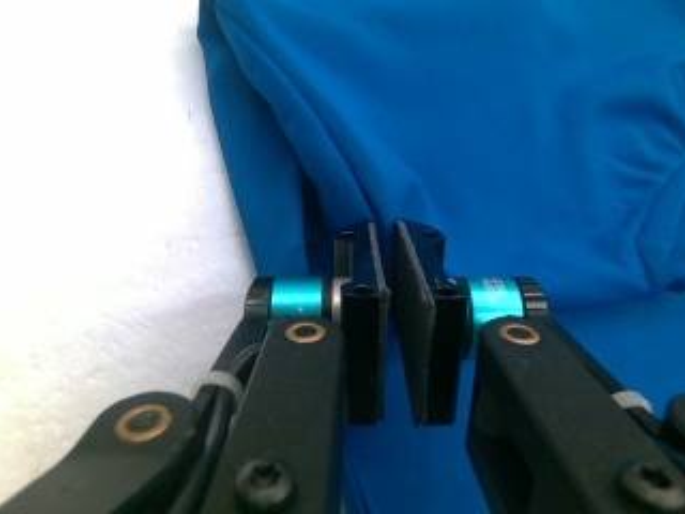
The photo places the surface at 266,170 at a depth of 4.2 inches.
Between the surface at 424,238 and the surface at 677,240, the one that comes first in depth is the surface at 424,238.
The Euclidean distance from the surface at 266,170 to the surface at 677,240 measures 4.9 inches.
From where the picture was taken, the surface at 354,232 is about 4.0 inches away.
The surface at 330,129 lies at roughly 4.4 inches from the camera.
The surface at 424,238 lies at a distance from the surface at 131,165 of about 3.0 inches.
